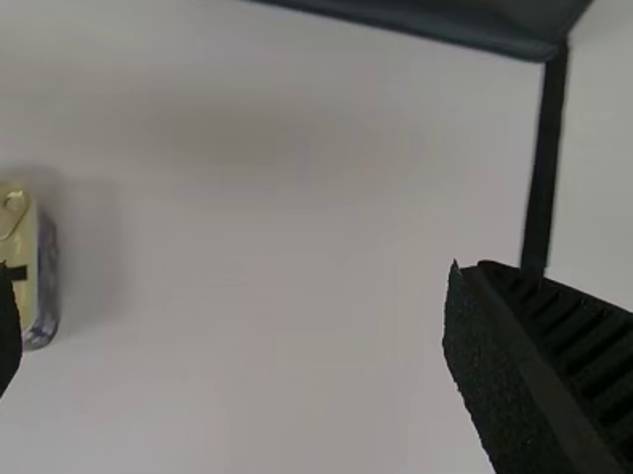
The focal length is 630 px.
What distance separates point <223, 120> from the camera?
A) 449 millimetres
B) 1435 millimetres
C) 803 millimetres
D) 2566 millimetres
A)
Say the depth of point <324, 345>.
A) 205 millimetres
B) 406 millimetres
B)
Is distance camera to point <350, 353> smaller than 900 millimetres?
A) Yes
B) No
A)
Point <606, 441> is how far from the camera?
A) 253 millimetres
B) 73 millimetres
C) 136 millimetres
B)
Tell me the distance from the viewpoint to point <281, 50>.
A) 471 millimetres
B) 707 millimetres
A)
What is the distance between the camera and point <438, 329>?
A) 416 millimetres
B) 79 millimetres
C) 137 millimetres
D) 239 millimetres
A)
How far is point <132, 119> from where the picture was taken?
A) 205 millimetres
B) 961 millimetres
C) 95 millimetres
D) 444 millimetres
D)
